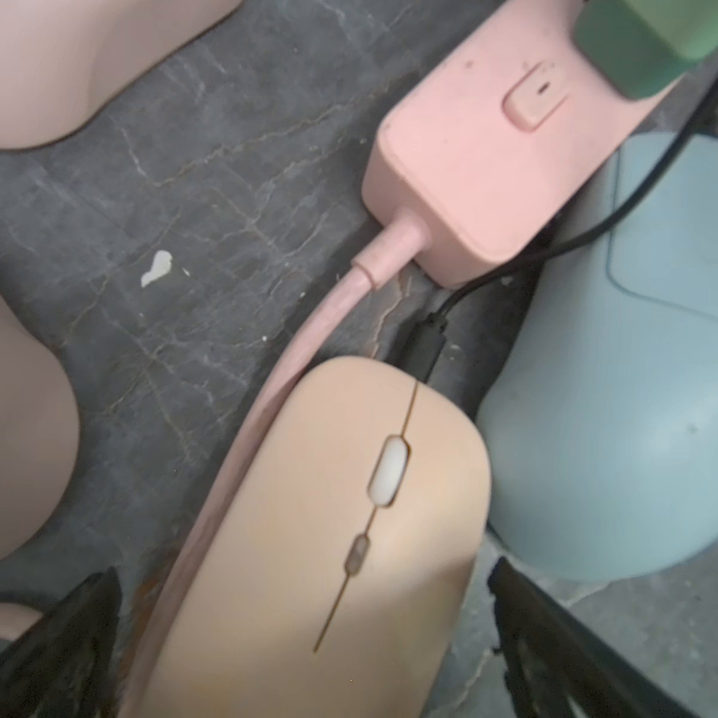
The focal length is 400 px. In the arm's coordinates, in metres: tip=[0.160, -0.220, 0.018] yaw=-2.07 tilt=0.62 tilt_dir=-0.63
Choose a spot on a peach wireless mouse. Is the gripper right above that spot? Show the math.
Peach wireless mouse: pixel (341, 528)
Where the gripper would land: (303, 589)
Offset right in the picture ≈ 0.008 m
Offset up in the picture ≈ 0.015 m
Picture right, in the arm's axes = (cos(yaw), sin(yaw)) = (cos(-2.07), sin(-2.07)) = (-0.479, -0.878)
Picture up, in the arm's axes = (-sin(yaw), cos(yaw)) = (0.878, -0.479)
Move = offset right * picture right + offset up * picture up = 0.008 * (-0.479, -0.878) + 0.015 * (0.878, -0.479) = (0.009, -0.014) m
Goal = tip + move = (0.160, -0.220) + (0.009, -0.014) = (0.169, -0.234) m
Length of the move = sqrt(0.009^2 + (-0.014)^2) = 0.017 m
Lined up (within 0.02 m)? 0.017 < 0.02, so yes
